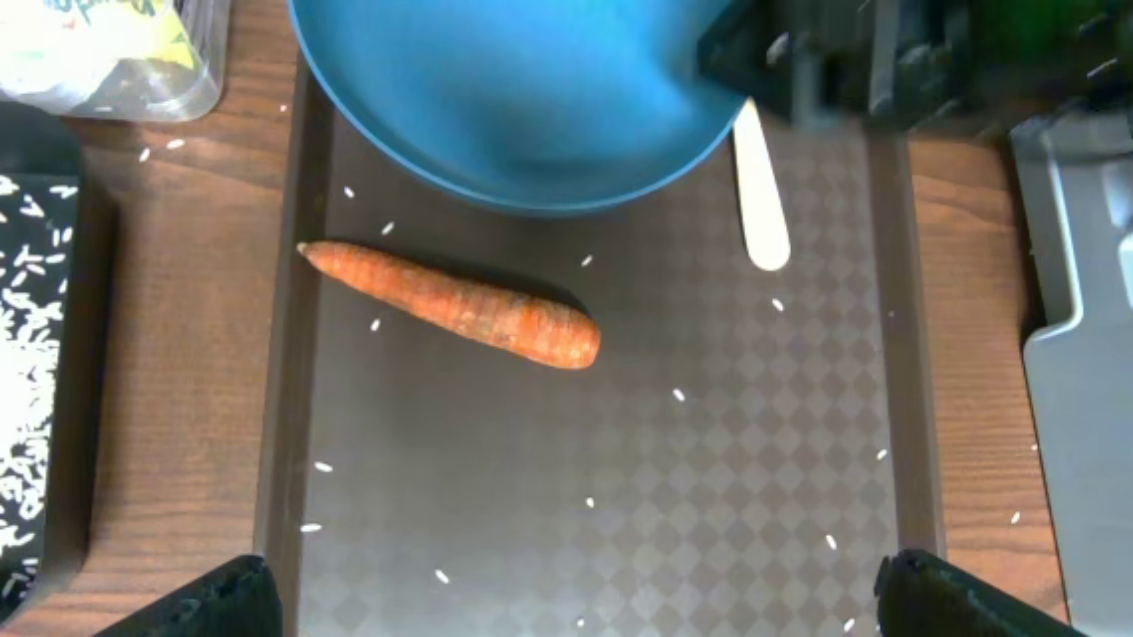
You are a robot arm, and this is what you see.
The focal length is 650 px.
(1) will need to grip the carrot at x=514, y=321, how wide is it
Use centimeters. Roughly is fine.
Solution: 2
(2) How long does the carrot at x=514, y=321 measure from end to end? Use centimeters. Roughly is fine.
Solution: 13
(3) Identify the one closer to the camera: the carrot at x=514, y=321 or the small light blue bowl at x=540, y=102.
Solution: carrot
